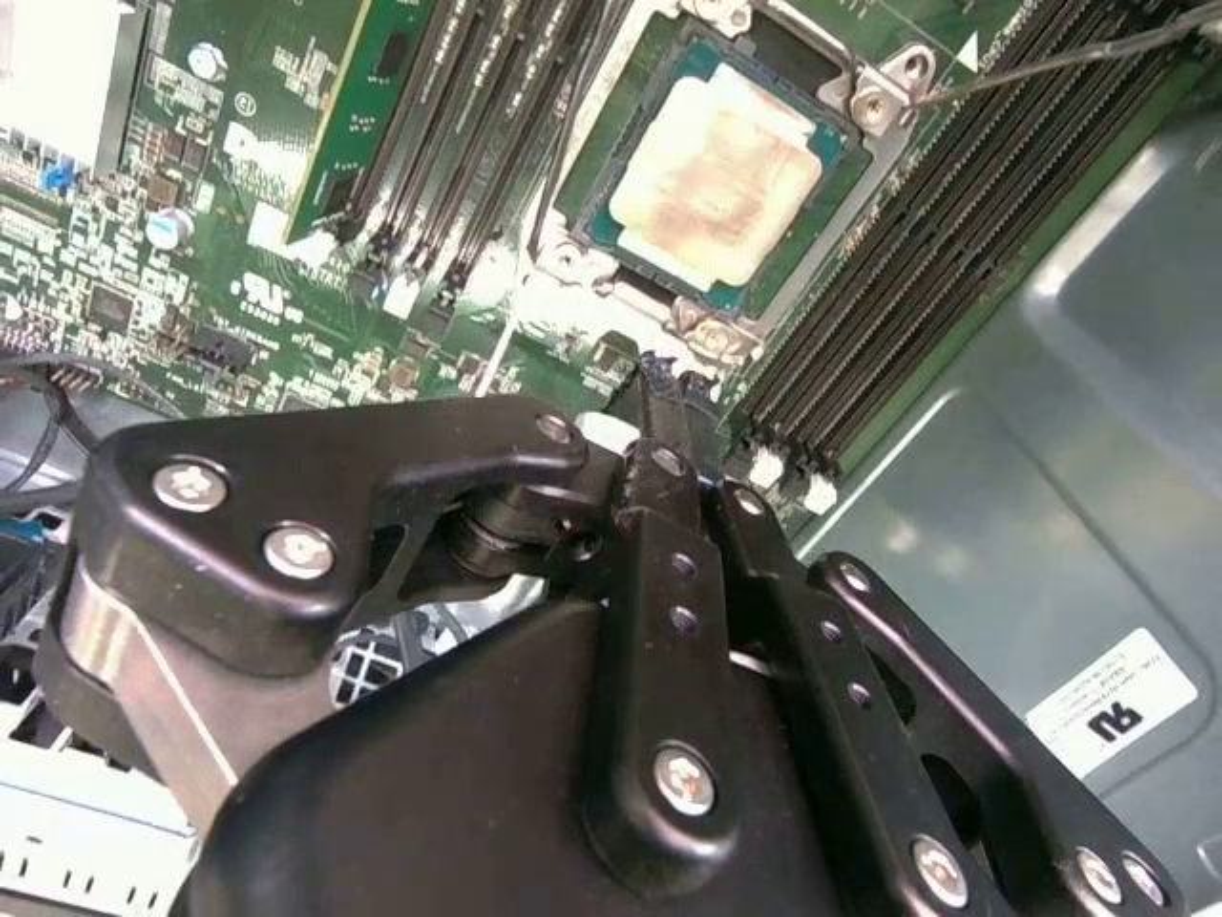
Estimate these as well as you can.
the cpu real width: 4.3 cm
